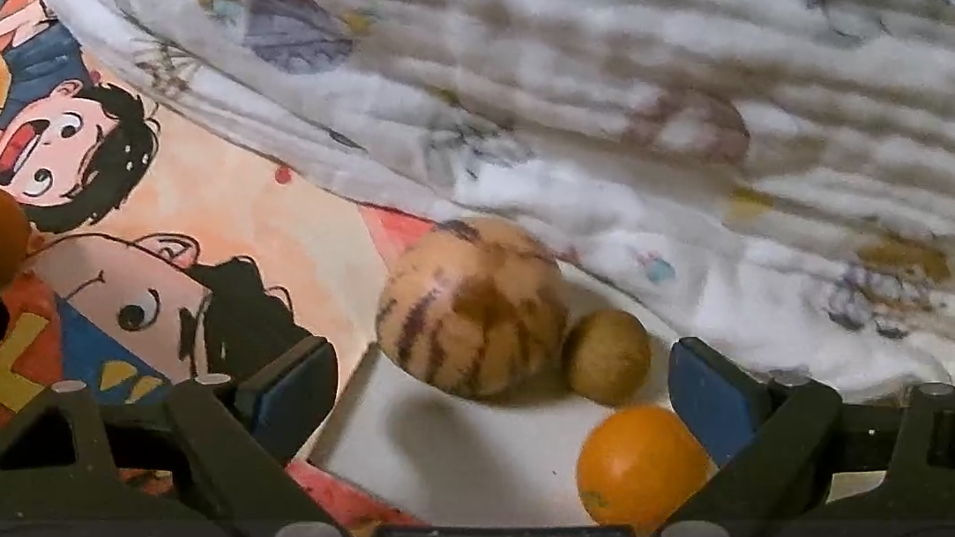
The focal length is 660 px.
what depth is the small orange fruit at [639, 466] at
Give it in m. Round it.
0.15
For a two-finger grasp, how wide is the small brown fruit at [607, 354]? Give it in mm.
26
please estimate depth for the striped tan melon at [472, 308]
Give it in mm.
164
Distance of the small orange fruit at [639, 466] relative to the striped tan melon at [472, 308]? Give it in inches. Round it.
2
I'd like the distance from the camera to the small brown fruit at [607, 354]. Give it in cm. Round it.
18
